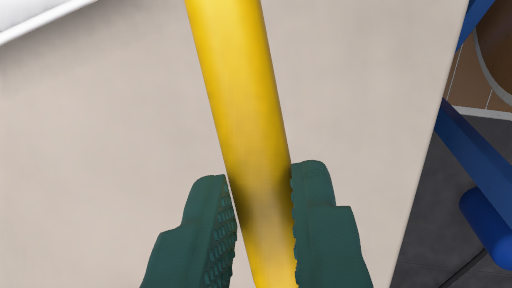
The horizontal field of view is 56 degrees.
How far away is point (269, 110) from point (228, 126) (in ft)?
0.041

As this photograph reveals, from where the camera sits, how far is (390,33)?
346 mm

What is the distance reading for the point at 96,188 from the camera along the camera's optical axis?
405mm

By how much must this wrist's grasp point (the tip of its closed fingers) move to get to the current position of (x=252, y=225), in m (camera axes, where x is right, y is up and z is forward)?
(-0.003, -0.009, -0.002)

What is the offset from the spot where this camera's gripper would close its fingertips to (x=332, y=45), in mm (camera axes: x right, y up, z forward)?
(53, 87, 199)

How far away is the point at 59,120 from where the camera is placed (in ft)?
1.252

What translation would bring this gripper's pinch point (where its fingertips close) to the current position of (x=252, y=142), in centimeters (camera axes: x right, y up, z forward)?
(-0.3, 1.7, -1.4)

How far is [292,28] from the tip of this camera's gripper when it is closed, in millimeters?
220

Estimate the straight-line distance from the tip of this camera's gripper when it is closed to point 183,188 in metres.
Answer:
0.259

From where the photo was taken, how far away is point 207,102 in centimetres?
37.1

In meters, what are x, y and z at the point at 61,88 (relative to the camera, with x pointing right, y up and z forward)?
(-0.149, 0.042, 0.371)

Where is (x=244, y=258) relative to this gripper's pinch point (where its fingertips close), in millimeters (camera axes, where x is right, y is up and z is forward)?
(-13, -85, 276)

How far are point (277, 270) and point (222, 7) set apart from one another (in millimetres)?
83

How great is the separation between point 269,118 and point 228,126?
1.2cm

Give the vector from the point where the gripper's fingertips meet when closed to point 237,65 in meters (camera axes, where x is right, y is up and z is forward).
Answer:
(-0.007, 0.037, -0.022)

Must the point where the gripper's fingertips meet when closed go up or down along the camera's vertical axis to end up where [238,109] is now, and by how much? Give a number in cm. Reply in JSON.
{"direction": "up", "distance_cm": 2.6}

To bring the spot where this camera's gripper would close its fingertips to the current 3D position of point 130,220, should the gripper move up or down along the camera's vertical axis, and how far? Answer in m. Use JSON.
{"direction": "down", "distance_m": 0.049}

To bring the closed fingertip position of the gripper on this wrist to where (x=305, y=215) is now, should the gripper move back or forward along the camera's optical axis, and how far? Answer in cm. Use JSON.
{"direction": "back", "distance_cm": 3.4}

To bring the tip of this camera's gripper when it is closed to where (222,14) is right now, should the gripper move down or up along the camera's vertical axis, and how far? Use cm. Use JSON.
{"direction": "up", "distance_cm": 4.9}

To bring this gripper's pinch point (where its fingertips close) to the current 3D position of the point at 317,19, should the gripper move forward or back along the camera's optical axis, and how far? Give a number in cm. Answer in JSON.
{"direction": "forward", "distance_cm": 19.2}
